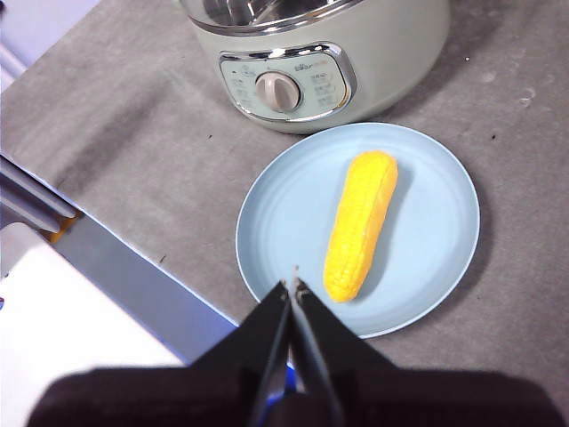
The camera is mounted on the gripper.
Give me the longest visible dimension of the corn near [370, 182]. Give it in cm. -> Approximately 13 centimeters.
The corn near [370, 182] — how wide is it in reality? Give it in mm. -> Approximately 36 millimeters.
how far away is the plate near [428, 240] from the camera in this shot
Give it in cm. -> Approximately 32 centimeters.
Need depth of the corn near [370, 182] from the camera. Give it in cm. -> Approximately 32 centimeters.
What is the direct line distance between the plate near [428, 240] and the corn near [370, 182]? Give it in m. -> Approximately 0.06 meters.
